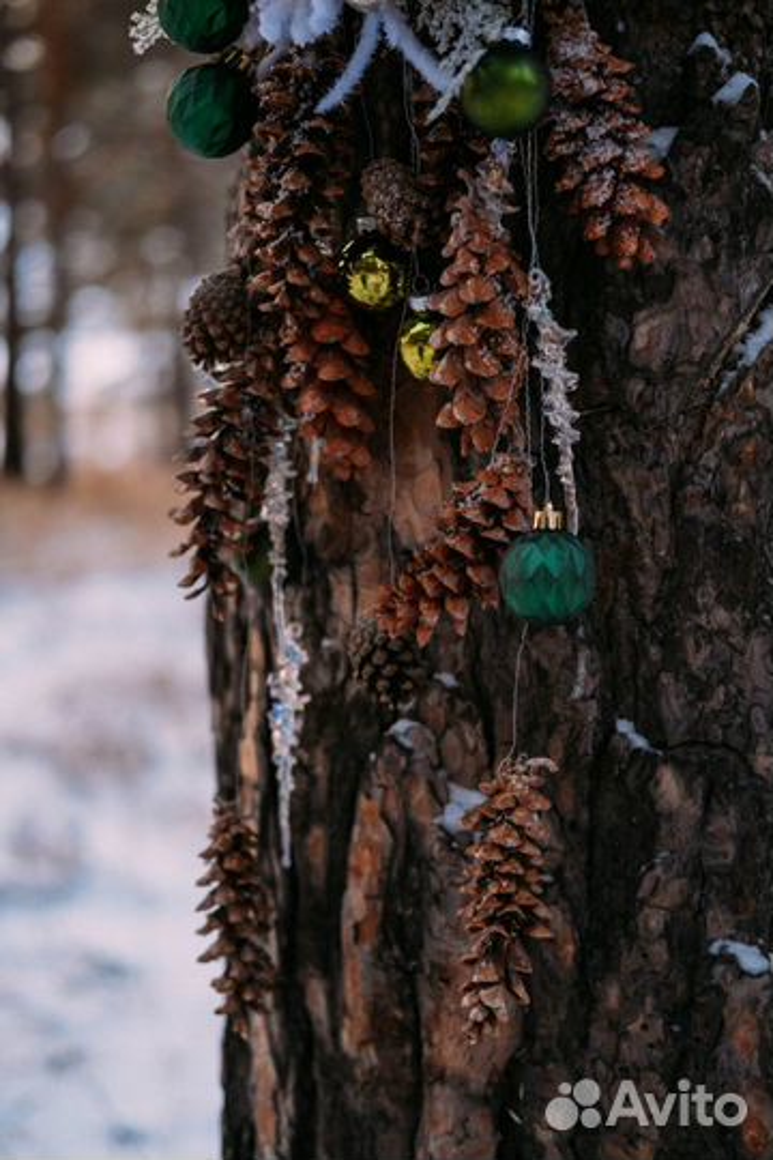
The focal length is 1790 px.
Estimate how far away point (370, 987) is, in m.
1.203
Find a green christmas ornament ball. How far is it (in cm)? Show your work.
Pixel: (548, 576)
Opposite edges: (535, 624), (555, 514)
Apparent size = √((555 - 535)² + (624 - 514)²) = 112 px
Actual size ≈ 6.3 cm
Depth = focal length · actual size / apparent size = 1790 · 6.3 / 112 = 100.7 cm
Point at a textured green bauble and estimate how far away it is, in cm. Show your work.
Pixel: (507, 91)
Opposite edges: (486, 134), (527, 50)
Apparent size = √((527 - 486)² + (134 - 50)²) = 93 px
Actual size ≈ 5.2 cm
Depth = focal length · actual size / apparent size = 1790 · 5.2 / 93 = 100.1 cm
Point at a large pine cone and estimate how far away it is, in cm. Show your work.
Pixel: (482, 316)
Opposite edges: (479, 452), (482, 164)
Apparent size = √((482 - 479)² + (452 - 164)²) = 288 px
Actual size ≈ 16.7 cm
Depth = focal length · actual size / apparent size = 1790 · 16.7 / 288 = 103.8 cm
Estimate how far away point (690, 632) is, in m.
1.102
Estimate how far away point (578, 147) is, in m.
1.041
